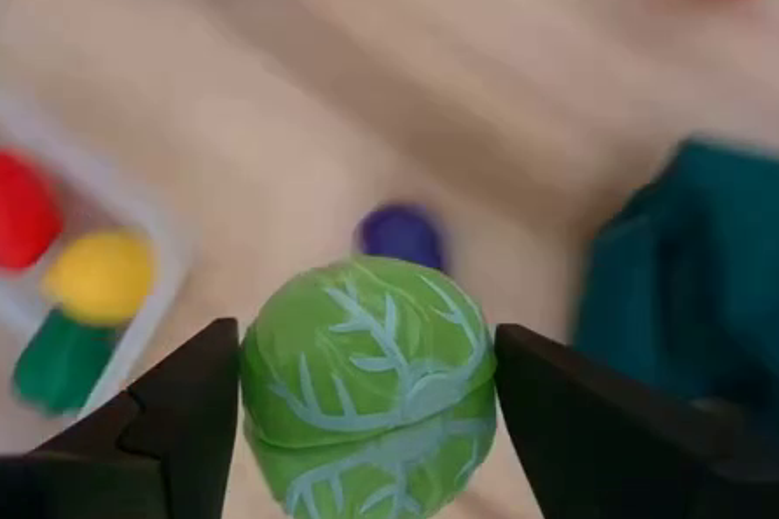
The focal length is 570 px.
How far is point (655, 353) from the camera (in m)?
0.210
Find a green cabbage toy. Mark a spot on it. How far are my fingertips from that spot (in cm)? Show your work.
Where the fingertips would meet: pixel (367, 349), depth: about 10.9 cm
Green cabbage toy: pixel (367, 390), depth: about 8.9 cm
Ahead = object depth - fingertip depth = 8.9 - 10.9 = -2.0 cm
Right of the fingertips: about -0.2 cm
Down from the fingertips: about 0.3 cm
Total distance = sqrt(ahead^2 + right^2 + down^2) = sqrt((-2.0)^2 + (-0.2)^2 + 0.3^2) = 2.0 cm
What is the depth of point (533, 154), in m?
0.239
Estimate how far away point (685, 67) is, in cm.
21.9
